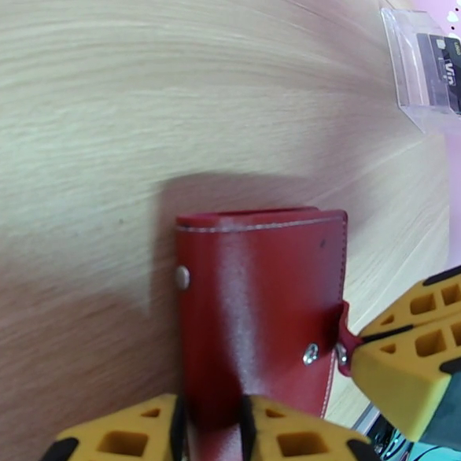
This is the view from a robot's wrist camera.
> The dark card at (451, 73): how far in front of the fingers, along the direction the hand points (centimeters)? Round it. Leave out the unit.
20
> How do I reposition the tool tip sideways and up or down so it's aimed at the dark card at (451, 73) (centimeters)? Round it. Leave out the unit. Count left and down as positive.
-24, -13
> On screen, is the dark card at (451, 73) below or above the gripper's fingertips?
above
